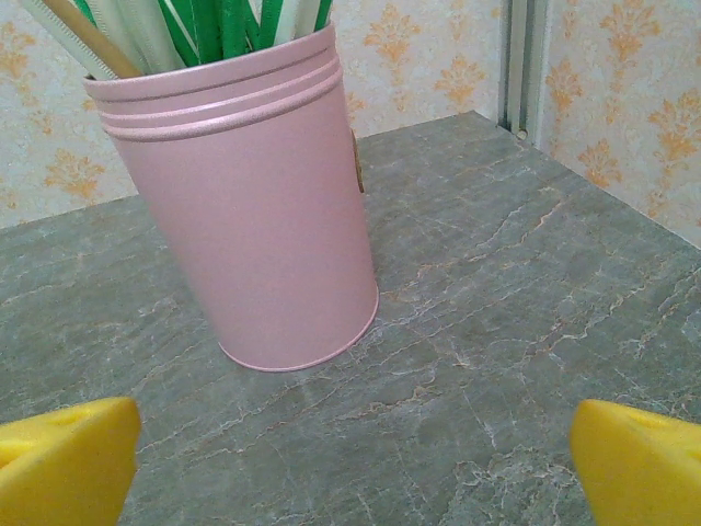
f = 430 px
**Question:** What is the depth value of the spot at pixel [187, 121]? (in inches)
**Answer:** The depth is 6.1 inches.

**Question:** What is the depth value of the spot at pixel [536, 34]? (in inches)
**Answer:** The depth is 17.1 inches.

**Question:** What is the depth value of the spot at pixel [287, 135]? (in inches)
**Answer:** The depth is 6.6 inches.

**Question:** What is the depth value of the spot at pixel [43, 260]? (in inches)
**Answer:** The depth is 15.1 inches.

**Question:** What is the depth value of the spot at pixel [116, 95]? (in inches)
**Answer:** The depth is 6.1 inches.

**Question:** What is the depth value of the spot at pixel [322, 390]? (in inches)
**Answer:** The depth is 8.8 inches.

